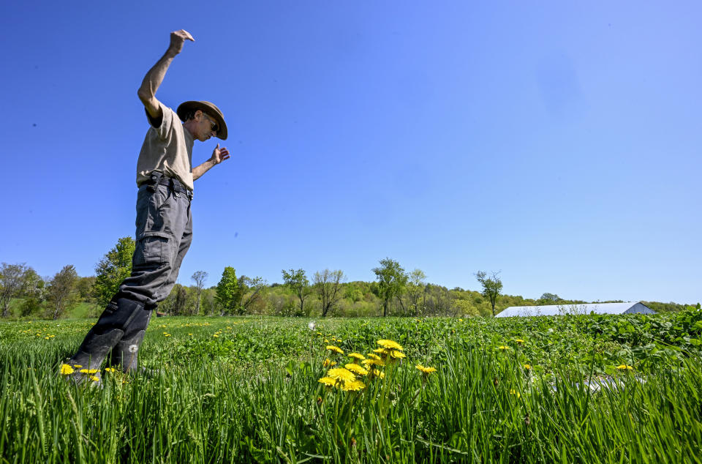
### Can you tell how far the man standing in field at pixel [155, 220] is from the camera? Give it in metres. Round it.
1.81 m, roughly.

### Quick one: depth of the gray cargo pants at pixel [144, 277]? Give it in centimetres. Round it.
172 cm from the camera.

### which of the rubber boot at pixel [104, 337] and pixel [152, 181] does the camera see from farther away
Pixel [152, 181] is farther.

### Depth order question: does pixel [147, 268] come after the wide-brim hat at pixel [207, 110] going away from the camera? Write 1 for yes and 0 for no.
0

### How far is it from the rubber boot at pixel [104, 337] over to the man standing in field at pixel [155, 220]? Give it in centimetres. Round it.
roughly 56 cm

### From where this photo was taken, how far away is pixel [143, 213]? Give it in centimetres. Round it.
Approximately 182 cm.

